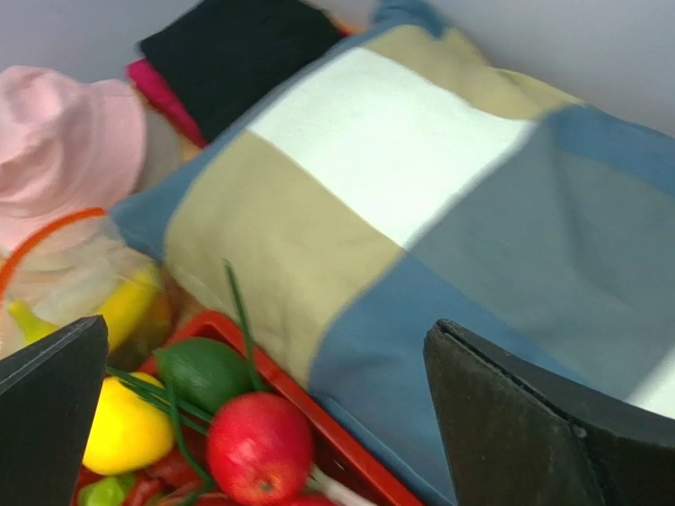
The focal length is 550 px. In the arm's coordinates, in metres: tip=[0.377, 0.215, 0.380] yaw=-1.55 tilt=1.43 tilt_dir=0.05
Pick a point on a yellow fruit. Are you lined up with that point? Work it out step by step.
Yellow fruit: pixel (130, 442)
Spot straight below the gripper: (358, 496)
Error right in the picture ≈ -0.156 m
Error up in the picture ≈ 0.033 m
Picture right, in the arm's axes = (cos(yaw), sin(yaw)) = (cos(-1.55), sin(-1.55)) = (0.021, -1.000)
Picture up, in the arm's axes = (-sin(yaw), cos(yaw)) = (1.000, 0.021)
Move = error right * picture right + error up * picture up = -0.156 * (0.021, -1.000) + 0.033 * (1.000, 0.021) = (0.030, 0.157) m
Goal = tip + move = (0.377, 0.215) + (0.030, 0.157) = (0.407, 0.372) m
Distance to move = sqrt(0.030^2 + 0.157^2) = 0.160 m
Lined up (within 0.02 m)? 0.160 >= 0.02, so no
